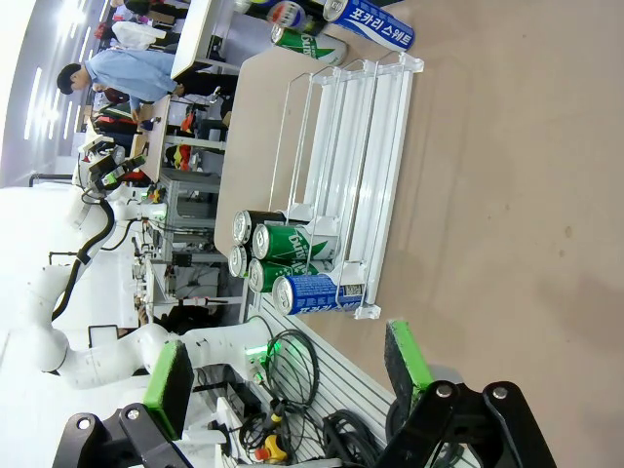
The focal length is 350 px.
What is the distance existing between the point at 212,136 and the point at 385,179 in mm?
2895

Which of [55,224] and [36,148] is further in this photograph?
[36,148]

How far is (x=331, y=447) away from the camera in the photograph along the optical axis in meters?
0.761

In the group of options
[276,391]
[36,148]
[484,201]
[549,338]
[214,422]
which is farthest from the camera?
[36,148]

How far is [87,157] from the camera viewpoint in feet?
2.545

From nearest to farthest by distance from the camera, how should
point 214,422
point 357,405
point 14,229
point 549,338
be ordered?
1. point 549,338
2. point 357,405
3. point 214,422
4. point 14,229

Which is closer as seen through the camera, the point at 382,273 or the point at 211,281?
the point at 382,273

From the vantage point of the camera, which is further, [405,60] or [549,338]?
[405,60]

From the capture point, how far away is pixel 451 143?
1.353ft

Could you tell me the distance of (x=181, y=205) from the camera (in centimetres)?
290.6

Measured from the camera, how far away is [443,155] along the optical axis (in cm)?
42.5

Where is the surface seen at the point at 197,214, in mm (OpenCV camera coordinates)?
(-984, -230, 2930)

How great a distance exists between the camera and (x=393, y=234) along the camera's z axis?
1.623 ft

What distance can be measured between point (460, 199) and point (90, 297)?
2.666 metres

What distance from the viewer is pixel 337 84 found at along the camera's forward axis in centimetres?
58.7

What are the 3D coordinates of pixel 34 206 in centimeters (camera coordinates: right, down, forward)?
(-299.9, -38.5, 298.0)

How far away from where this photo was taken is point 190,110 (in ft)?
12.936

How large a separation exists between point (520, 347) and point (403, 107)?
351 mm

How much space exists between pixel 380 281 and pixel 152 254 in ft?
8.559

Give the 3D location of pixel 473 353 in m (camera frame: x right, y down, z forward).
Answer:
(0.192, 0.133, 0.379)

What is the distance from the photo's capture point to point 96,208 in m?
0.837

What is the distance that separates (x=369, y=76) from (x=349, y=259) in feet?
0.981

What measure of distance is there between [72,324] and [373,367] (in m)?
2.558
